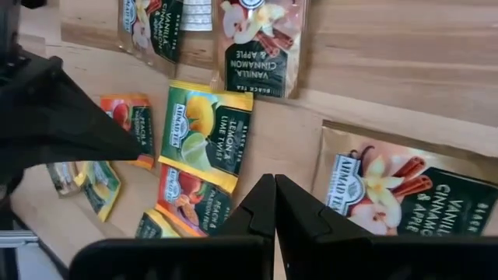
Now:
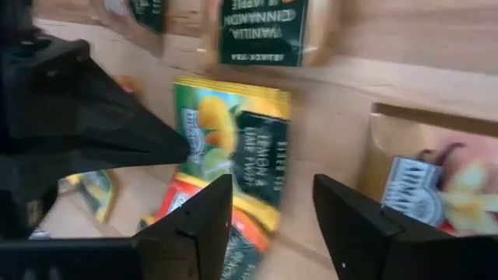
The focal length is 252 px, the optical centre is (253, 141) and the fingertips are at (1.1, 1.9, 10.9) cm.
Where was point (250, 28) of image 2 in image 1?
[250, 71]
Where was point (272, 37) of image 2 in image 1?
[265, 78]
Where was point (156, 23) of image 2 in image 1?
[172, 55]
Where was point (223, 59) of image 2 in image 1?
[228, 87]
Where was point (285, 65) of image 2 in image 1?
[274, 96]
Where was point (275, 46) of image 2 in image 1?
[266, 84]
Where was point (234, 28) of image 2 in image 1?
[238, 69]
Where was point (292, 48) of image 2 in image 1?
[277, 86]
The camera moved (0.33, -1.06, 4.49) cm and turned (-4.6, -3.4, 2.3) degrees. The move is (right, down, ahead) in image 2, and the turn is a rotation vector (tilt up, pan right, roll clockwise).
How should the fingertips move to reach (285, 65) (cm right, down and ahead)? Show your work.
Same point in image 1: (274, 96)
Lens distortion: small
With the camera's turn undone = (274, 96) rotated by (4.6, 3.4, -2.3) degrees = (287, 73)
Parallax in y = 73 - 65 = 8 px, too small to triangulate
Depth by eye ≈ 9.4 cm
Right of the camera = (x - centre x) · depth / focal length = (285 - 253) · 9.4 / 252 = 1.2 cm
Down from the camera = (y - centre y) · depth / focal length = (65 - 141) · 9.4 / 252 = -2.8 cm
From the fingertips = (right, down, depth) - fingertips = (1.2, -2.8, 9.4) - (1.1, 1.9, 10.9) = (0.1, -4.7, -1.5) cm
If I closed now, would that point be between the fingertips? no
